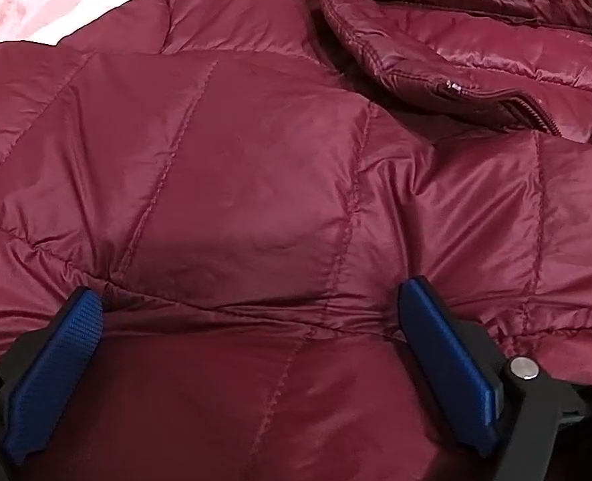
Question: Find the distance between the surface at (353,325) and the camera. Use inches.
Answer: 4.2

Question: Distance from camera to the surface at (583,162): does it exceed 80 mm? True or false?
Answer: true

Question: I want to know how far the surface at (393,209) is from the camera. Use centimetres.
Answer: 11.4

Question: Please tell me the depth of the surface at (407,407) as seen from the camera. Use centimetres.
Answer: 8.7

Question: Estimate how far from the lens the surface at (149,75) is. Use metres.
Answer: 0.136

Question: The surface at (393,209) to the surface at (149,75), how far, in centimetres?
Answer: 10.0

